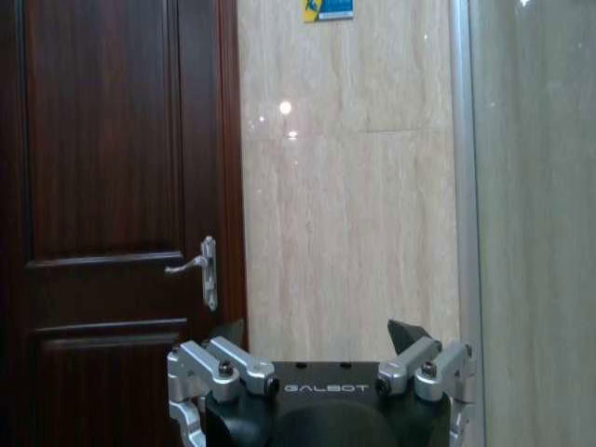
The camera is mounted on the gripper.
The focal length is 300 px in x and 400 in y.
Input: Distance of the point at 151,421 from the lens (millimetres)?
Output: 808 millimetres.
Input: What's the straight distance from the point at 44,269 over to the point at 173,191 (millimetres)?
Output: 390 millimetres.
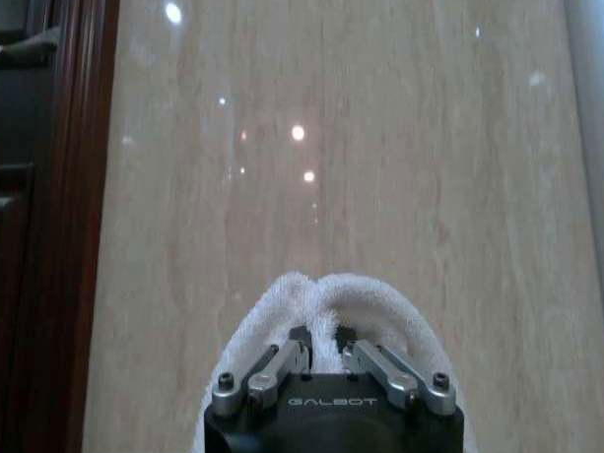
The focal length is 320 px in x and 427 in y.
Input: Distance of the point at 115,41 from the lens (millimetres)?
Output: 370 millimetres.
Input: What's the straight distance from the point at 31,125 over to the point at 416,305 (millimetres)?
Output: 569 millimetres.
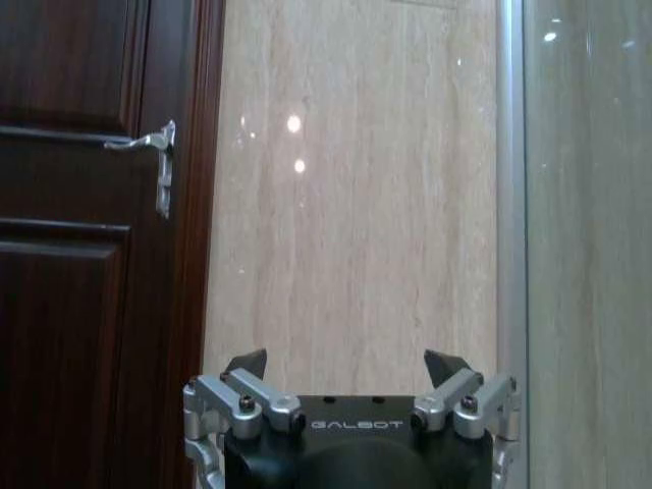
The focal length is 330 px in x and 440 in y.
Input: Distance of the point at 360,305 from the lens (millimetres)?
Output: 564 millimetres.
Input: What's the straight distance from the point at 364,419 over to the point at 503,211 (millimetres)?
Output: 548 millimetres.
